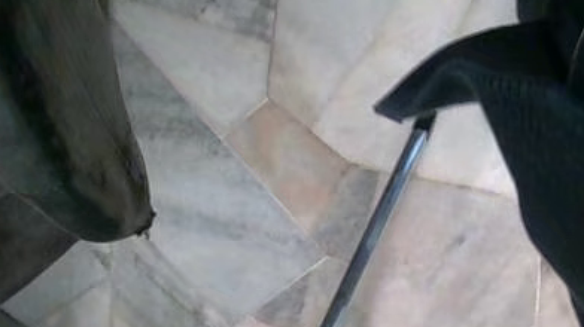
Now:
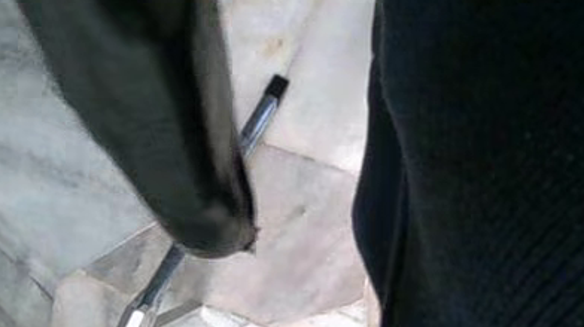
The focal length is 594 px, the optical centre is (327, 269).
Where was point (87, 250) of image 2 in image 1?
[255, 297]
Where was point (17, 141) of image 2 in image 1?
[187, 203]
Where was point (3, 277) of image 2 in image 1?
out of view
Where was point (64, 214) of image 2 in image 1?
[232, 265]
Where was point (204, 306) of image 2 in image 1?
out of view
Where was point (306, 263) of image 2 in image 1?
[470, 293]
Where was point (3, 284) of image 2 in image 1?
out of view
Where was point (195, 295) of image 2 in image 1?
out of view
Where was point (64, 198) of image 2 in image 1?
[232, 250]
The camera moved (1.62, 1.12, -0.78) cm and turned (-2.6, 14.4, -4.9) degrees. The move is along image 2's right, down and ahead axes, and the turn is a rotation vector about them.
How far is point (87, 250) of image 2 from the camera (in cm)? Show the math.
In image 1: (255, 297)
Lens distortion: small
Corrected for the turn = (255, 297) rotated by (2.6, -14.4, 4.9) degrees = (94, 258)
Disparity in y = 258 - 250 = 8 px, too small to triangulate
Depth by eye ~ 94.1 cm
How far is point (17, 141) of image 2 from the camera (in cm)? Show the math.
In image 1: (187, 203)
Lens distortion: small
Corrected for the turn = (187, 203) rotated by (2.6, -14.4, 4.9) degrees = (23, 148)
Disparity in y = 148 - 141 = 7 px, too small to triangulate
Depth by eye ~ 86.7 cm
